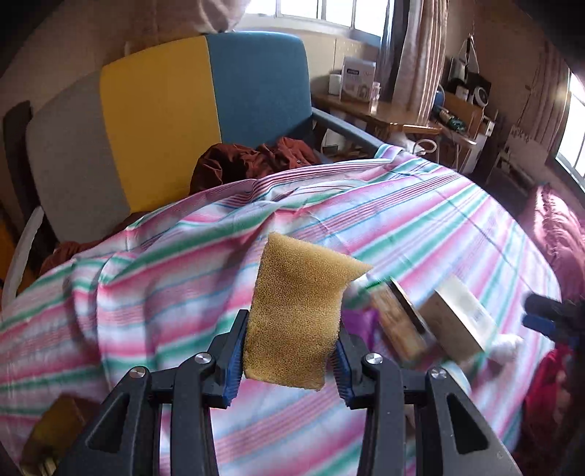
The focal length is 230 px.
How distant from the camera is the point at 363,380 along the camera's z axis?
0.225ft

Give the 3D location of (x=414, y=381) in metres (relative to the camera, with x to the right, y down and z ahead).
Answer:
(0.048, 0.047, 0.065)

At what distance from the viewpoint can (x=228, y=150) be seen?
1.559 ft

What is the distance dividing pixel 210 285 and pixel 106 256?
0.687 ft

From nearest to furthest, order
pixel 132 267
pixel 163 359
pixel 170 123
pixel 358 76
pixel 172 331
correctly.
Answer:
pixel 163 359, pixel 172 331, pixel 132 267, pixel 170 123, pixel 358 76

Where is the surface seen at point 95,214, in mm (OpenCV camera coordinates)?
(-681, -146, 573)

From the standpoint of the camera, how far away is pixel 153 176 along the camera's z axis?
0.624 m

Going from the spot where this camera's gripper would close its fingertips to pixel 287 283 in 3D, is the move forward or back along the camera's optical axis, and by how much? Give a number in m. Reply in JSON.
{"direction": "back", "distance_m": 0.031}

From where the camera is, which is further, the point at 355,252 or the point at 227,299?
the point at 355,252

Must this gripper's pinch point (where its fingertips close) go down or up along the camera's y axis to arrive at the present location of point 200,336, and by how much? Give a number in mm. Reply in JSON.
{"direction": "down", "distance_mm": 47}

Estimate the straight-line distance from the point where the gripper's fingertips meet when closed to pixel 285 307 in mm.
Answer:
38

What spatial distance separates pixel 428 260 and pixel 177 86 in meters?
0.796

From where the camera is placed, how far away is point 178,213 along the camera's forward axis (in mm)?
342

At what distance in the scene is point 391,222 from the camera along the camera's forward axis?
1.111 ft

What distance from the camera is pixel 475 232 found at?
34.6 cm

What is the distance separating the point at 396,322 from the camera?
214 mm

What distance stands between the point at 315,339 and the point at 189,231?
224 millimetres

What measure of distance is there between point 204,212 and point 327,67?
1.185 m

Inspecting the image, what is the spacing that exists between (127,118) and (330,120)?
2.286ft

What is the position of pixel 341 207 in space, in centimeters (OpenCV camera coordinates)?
(8.7, -7.8, 35.2)

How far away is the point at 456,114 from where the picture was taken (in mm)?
1221

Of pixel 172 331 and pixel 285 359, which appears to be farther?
pixel 172 331

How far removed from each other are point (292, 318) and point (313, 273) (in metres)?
0.023

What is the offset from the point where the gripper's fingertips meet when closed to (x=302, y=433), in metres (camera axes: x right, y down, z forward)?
(0.014, 0.124, 0.025)

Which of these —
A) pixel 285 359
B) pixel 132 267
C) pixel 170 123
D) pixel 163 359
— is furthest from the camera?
pixel 170 123

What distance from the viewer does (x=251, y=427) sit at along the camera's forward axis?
0.156 m

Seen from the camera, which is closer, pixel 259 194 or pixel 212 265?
pixel 212 265
